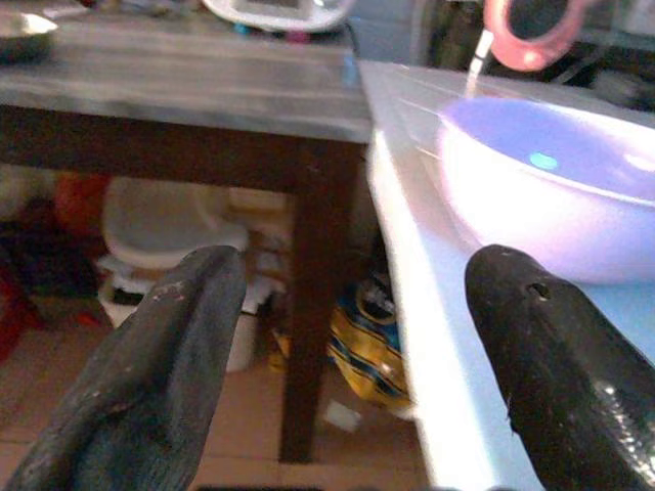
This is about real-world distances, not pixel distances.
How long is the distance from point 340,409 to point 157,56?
749 millimetres

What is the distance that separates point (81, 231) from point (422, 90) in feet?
2.727

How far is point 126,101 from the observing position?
37.9 centimetres

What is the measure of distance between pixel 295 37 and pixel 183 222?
453 mm

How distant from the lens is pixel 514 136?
26.6cm

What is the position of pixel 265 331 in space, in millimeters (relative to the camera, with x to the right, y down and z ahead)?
(-152, 207, 988)

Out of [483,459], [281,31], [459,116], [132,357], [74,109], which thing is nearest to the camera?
[132,357]

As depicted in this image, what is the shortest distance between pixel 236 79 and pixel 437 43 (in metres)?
0.532

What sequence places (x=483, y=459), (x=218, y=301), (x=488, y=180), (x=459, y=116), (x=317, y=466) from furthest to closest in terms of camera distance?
1. (x=317, y=466)
2. (x=459, y=116)
3. (x=488, y=180)
4. (x=483, y=459)
5. (x=218, y=301)

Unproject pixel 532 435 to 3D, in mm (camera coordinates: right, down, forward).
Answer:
(34, 32, 70)

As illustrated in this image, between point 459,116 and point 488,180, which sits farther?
point 459,116

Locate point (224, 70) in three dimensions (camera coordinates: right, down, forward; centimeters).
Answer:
(-12.5, -20.7, 49.5)

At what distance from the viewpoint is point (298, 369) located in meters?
0.636

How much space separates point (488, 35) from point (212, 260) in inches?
26.69

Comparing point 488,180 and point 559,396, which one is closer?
point 559,396

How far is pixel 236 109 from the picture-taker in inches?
15.49

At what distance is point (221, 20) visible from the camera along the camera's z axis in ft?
2.469

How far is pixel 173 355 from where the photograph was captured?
6.2cm

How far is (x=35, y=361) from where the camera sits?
89.3 centimetres

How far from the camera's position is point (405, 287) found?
22.8 centimetres

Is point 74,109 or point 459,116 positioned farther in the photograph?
point 74,109

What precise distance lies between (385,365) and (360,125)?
551mm

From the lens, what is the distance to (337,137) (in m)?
0.403
